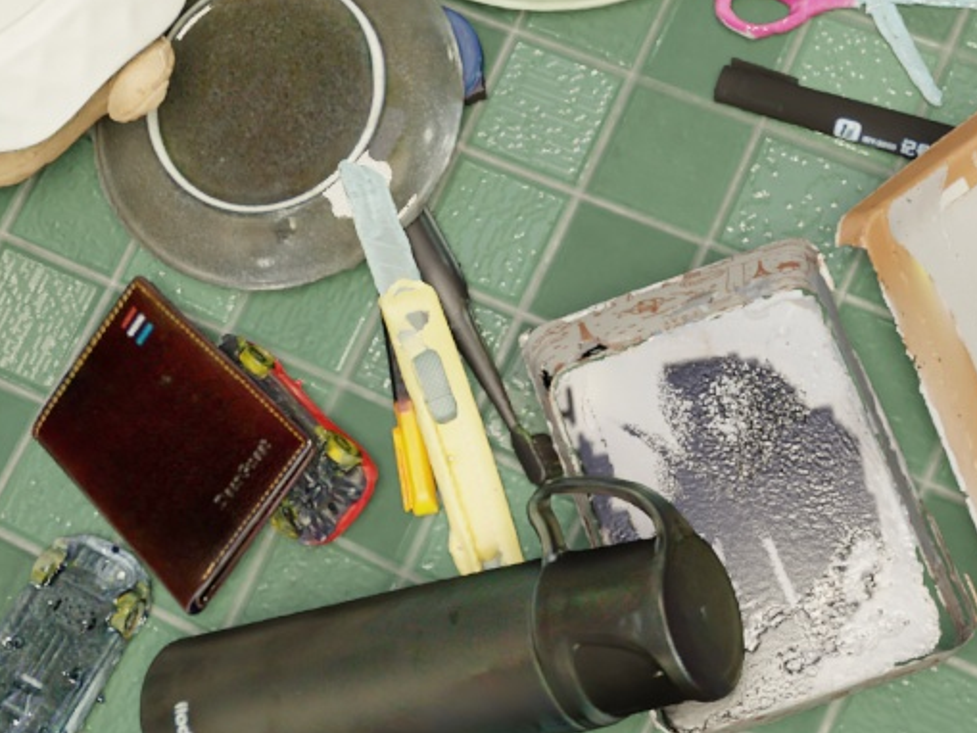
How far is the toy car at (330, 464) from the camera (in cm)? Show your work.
Edge pixels: (252, 342), (315, 547)
Real size ≈ 9.5 cm
Size in pixels = √((315 − 252)² + (547 − 342)²) = 214 px
Focal length ≈ 1760 px
Distance = focal length × real size / size in pixels = 1760 × 9.5 / 214 = 78.1 cm
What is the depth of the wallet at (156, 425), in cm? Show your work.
Edge pixels: (77, 354), (259, 532)
Real size ≈ 11.2 cm
Size in pixels = √((259 − 77)² + (532 − 354)²) = 255 px
Distance = focal length × real size / size in pixels = 1760 × 11.2 / 255 = 77.3 cm
